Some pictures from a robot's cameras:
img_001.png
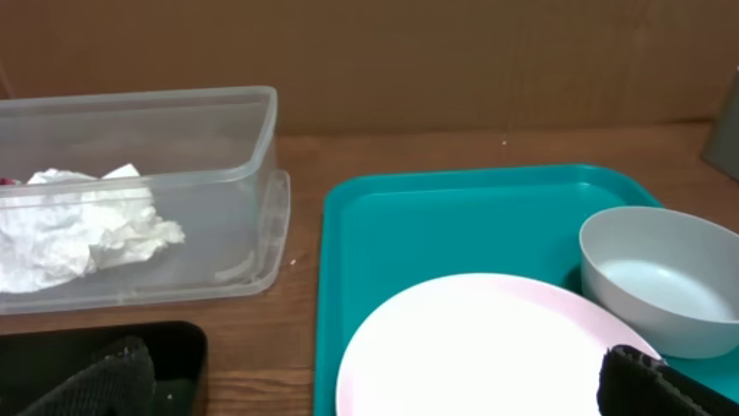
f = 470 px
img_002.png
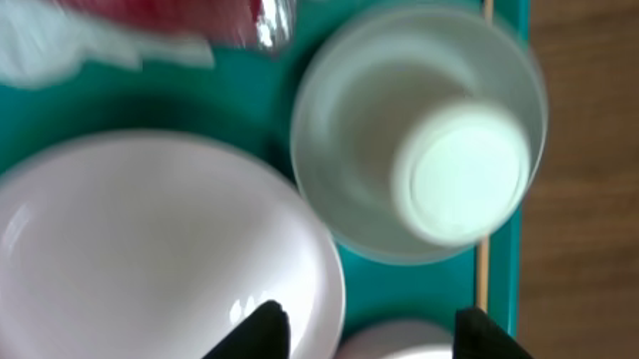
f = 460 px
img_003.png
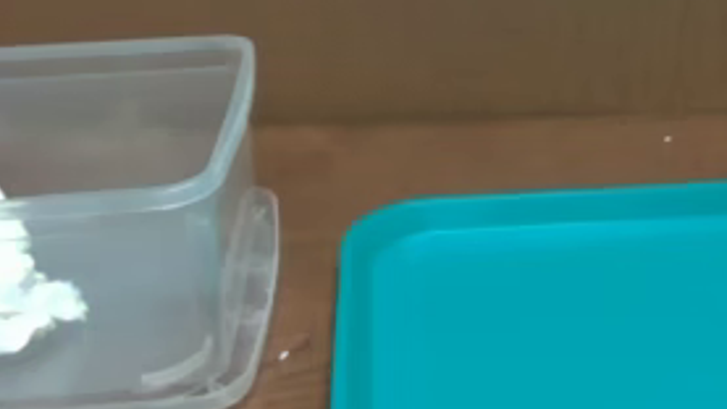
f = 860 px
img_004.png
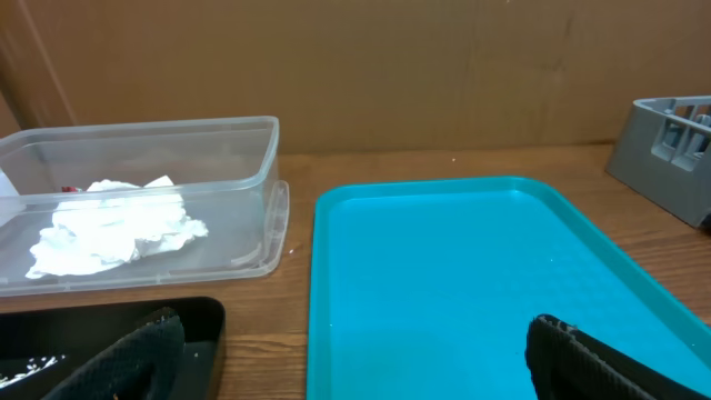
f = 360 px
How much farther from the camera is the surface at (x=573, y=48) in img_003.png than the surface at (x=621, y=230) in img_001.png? 23.2 centimetres.
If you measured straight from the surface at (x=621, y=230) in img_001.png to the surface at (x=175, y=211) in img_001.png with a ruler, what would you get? 32.6 centimetres.
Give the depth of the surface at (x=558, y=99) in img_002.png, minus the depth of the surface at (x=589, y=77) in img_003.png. -34.2 centimetres.
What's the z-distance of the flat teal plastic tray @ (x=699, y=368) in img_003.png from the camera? 35.5 centimetres.
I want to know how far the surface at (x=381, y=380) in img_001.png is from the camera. 27.2 centimetres.
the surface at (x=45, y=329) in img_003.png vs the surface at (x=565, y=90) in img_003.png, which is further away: The surface at (x=565, y=90) in img_003.png.
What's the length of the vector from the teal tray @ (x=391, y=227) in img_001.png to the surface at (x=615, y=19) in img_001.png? 37.9 centimetres.
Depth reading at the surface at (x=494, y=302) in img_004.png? 31.5 centimetres.
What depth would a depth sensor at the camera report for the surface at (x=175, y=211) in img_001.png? 32.4 centimetres.
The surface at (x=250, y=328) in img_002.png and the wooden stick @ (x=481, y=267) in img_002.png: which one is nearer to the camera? The surface at (x=250, y=328) in img_002.png.
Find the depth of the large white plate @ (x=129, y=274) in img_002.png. 25.3 centimetres.
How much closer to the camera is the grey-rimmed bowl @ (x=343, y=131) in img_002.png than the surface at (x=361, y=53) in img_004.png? 33.3 centimetres.
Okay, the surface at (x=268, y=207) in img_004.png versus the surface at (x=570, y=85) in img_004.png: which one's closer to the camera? The surface at (x=268, y=207) in img_004.png.
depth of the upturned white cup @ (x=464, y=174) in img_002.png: 16.3 centimetres.
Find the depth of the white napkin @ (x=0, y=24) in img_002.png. 20.4 centimetres.
